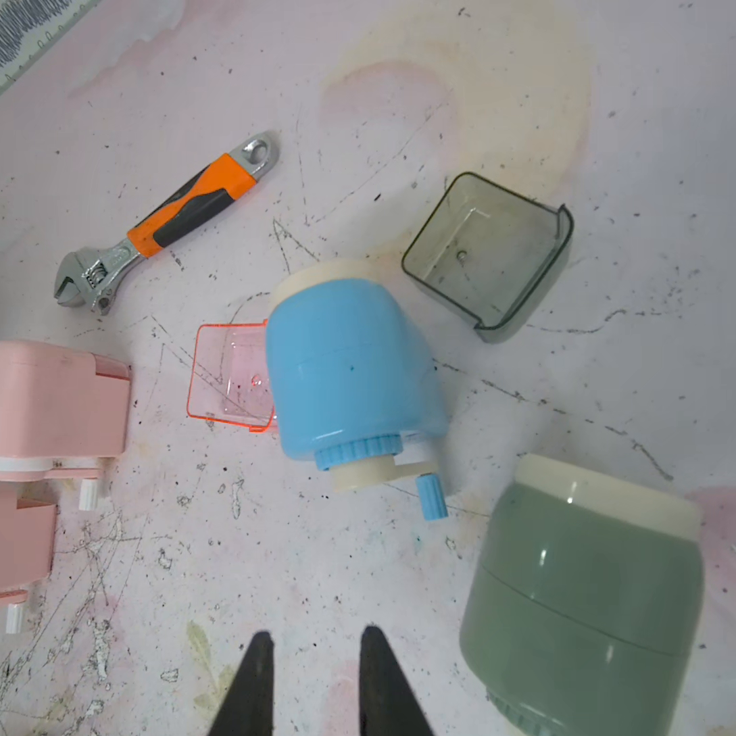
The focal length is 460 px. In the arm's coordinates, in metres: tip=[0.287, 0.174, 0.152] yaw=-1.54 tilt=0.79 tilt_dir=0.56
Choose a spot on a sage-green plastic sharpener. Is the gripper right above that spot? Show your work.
Sage-green plastic sharpener: pixel (589, 578)
Where the gripper would land: (443, 565)
Offset right in the picture ≈ 0.054 m
Offset up in the picture ≈ 0.011 m (as if seen from straight overhead; perspective puts the point's pixel below the landing spot)
Picture right, in the arm's axes = (cos(yaw), sin(yaw)) = (cos(-1.54), sin(-1.54)) = (0.031, -1.000)
Picture up, in the arm's axes = (-sin(yaw), cos(yaw)) = (1.000, 0.031)
Move = offset right * picture right + offset up * picture up = 0.054 * (0.031, -1.000) + 0.011 * (1.000, 0.031) = (0.013, -0.054) m
Goal = tip + move = (0.287, 0.174) + (0.013, -0.054) = (0.300, 0.120) m
Distance to move = sqrt(0.013^2 + (-0.054)^2) = 0.056 m
Lined up (within 0.02 m)? 0.056 >= 0.02, so no
